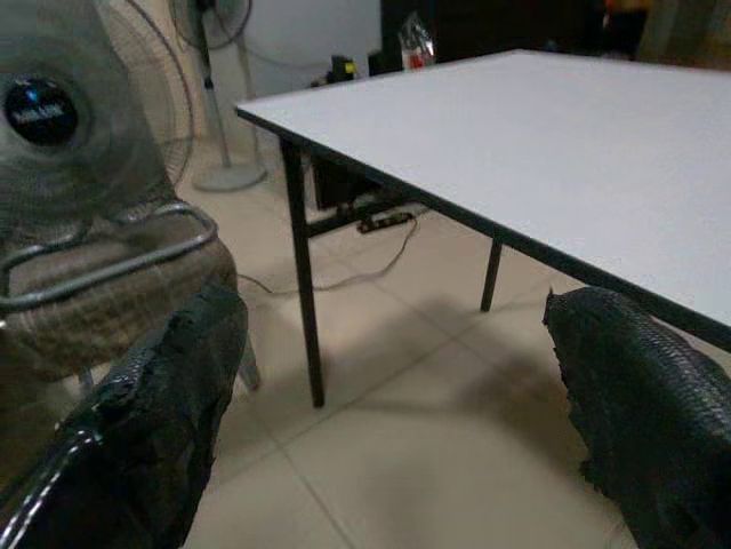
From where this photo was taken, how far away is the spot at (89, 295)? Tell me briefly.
In this image, the depth of the spot at (89, 295) is roughly 75.6cm.
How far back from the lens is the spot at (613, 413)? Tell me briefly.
From the viewpoint of this photo, the spot at (613, 413) is 7.5cm away.
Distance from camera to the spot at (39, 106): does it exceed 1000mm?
No
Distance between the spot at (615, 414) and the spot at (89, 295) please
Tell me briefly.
From the spot at (615, 414) to the spot at (89, 295) it is 84.1cm.
